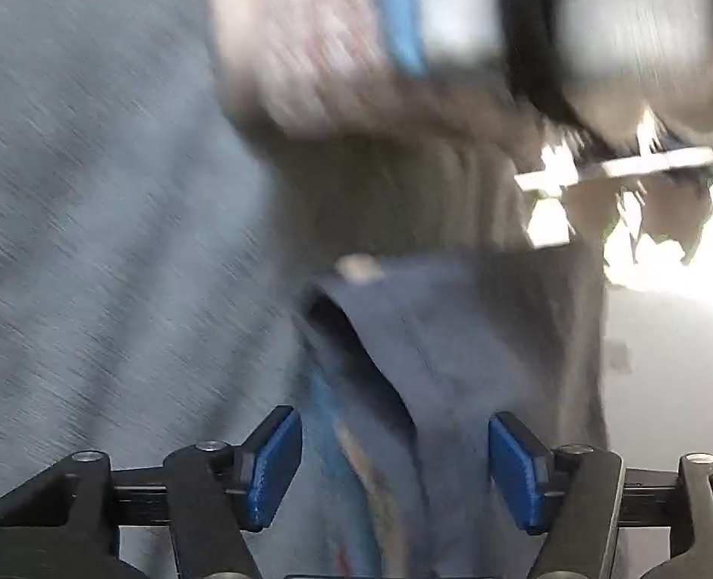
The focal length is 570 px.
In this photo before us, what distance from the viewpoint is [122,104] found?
0.534 feet

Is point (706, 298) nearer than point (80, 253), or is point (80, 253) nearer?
point (80, 253)

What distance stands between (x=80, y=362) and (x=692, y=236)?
1159 millimetres

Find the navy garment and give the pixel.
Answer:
(447, 367)

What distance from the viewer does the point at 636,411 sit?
3.900 ft

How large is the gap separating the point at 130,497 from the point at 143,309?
0.08 meters

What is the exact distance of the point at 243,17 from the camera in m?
0.14

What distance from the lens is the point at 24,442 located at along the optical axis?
132 mm

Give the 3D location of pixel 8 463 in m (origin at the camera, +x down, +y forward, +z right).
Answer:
(0.047, 0.128, -0.095)

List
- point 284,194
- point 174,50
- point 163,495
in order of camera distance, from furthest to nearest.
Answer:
point 284,194, point 174,50, point 163,495

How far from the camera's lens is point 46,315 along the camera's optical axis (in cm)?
14.1

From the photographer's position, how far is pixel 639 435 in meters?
1.19

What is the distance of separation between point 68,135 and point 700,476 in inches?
6.99

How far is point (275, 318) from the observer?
206 millimetres

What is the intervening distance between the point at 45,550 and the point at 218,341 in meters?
0.12

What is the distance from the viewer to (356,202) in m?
0.24

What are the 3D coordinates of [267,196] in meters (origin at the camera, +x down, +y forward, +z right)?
(-0.034, 0.205, -0.033)

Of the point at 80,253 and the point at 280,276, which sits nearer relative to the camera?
the point at 80,253
